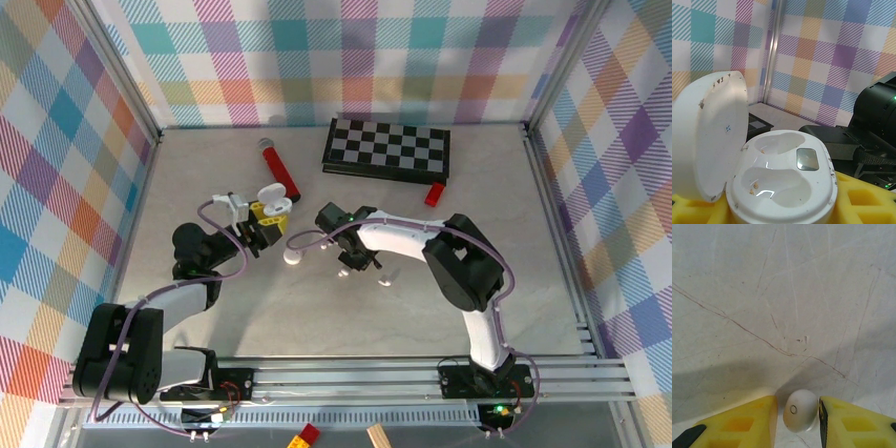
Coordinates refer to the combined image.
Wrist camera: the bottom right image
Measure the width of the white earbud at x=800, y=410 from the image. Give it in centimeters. 1.6 centimeters
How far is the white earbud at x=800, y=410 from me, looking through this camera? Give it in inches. 3.3 inches
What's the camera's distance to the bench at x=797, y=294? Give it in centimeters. 7.8 centimeters
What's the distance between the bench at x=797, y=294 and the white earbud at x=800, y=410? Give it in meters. 0.053 meters
